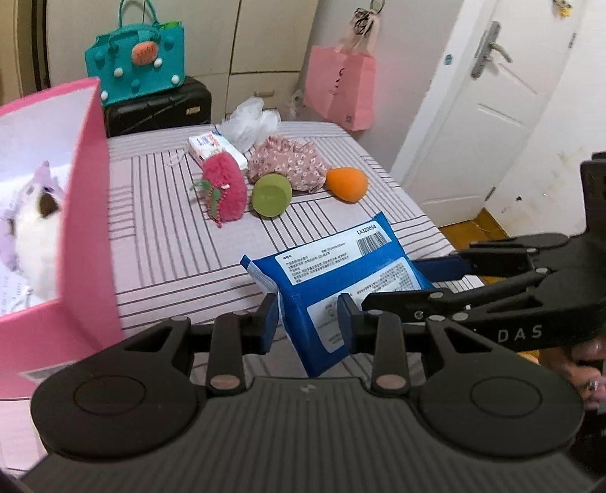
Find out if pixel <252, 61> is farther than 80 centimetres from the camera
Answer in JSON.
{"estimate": true}

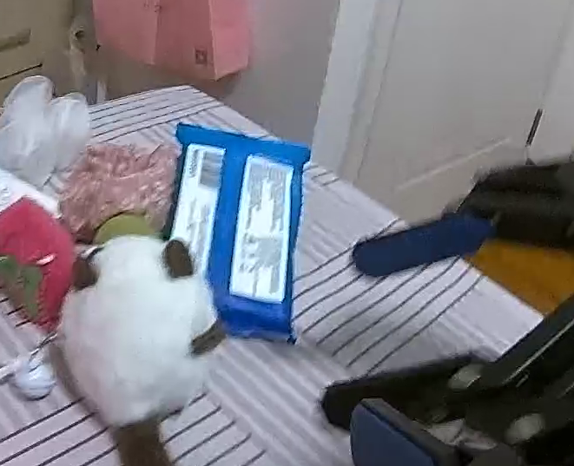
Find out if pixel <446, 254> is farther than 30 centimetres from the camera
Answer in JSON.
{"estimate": false}

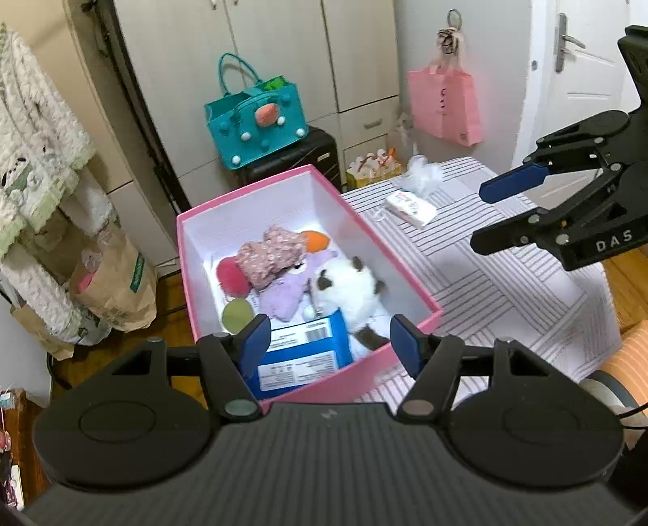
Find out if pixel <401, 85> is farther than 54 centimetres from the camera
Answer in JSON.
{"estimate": true}

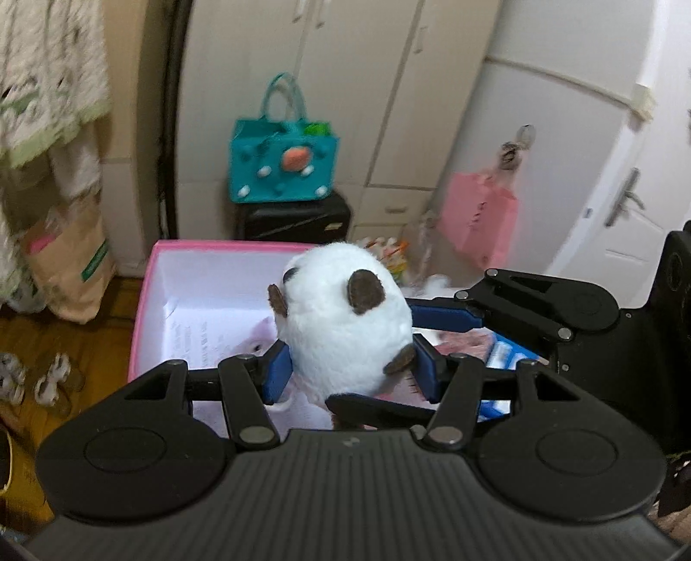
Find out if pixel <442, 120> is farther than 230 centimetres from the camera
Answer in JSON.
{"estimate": false}

